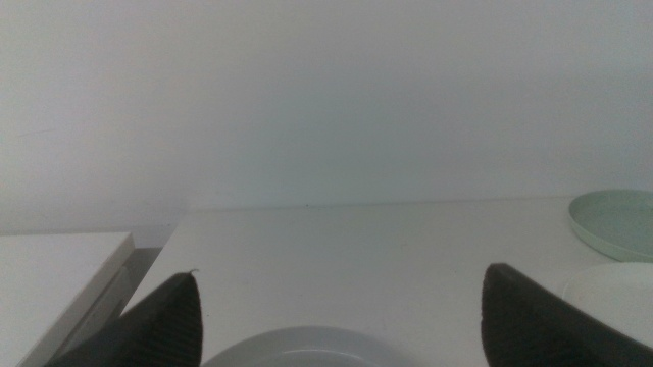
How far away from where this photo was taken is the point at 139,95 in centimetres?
59.2

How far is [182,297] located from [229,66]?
1.694 ft

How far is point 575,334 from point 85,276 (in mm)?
520

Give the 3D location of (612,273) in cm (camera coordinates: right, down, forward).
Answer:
(28.0, 8.8, 46.2)

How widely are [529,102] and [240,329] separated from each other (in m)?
0.453

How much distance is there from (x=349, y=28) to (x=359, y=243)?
262 millimetres

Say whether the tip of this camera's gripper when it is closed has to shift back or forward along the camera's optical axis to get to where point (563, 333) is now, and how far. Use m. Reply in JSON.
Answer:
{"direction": "back", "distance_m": 0.036}

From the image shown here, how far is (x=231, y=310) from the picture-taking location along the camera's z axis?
1.440ft

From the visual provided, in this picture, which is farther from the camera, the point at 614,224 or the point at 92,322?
the point at 614,224

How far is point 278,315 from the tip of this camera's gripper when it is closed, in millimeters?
328

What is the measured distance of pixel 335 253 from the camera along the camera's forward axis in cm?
52.9

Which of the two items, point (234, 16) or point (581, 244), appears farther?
point (234, 16)

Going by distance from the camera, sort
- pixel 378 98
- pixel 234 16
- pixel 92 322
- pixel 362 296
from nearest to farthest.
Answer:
pixel 362 296, pixel 92 322, pixel 234 16, pixel 378 98

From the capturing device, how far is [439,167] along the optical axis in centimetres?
63.5

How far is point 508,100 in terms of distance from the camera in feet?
1.968

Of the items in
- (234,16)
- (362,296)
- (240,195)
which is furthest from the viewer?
(240,195)

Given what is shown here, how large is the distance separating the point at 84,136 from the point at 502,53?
1.800ft

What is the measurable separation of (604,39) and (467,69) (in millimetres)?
169

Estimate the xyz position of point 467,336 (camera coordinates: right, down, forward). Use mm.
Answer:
(115, 127, 391)

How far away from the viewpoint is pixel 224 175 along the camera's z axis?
0.635m

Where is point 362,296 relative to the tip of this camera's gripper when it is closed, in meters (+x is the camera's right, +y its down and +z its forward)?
(0.027, 0.079, 0.332)

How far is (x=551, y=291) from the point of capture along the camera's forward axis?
44.5 centimetres

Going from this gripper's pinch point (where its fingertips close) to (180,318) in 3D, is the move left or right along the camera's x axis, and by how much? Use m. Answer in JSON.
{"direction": "left", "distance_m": 0.037}

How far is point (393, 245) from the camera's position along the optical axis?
540 millimetres

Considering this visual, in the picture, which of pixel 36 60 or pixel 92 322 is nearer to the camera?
pixel 92 322

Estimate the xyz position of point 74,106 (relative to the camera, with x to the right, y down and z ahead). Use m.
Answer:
(-0.329, -0.102, 0.596)

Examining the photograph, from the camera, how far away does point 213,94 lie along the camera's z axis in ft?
1.945
